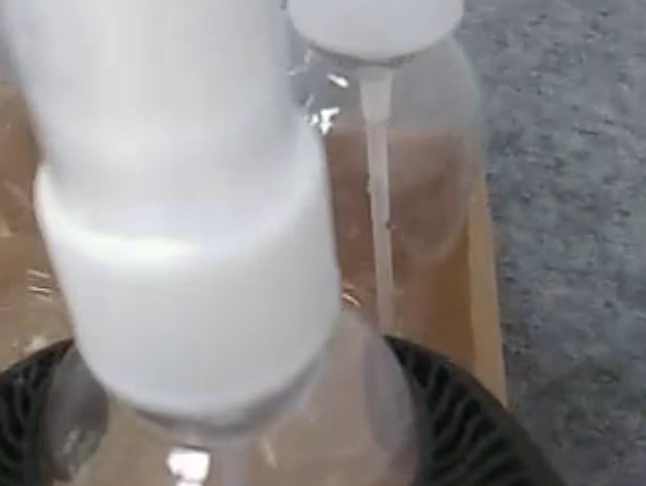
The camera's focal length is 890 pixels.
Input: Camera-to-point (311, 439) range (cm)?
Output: The camera is 9.5 centimetres from point (311, 439).
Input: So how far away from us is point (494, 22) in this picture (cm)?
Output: 29.8 centimetres, roughly.
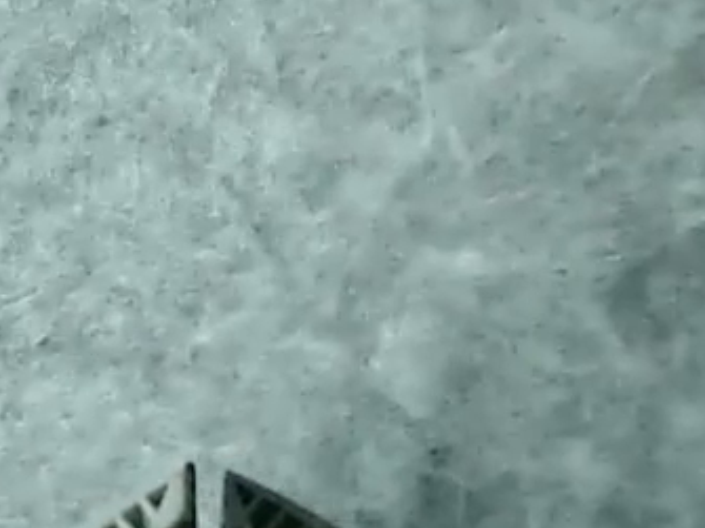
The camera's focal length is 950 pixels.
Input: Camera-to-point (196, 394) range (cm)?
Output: The camera is 16.3 centimetres from point (196, 394).
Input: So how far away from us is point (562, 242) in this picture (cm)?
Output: 16.9 centimetres, roughly.
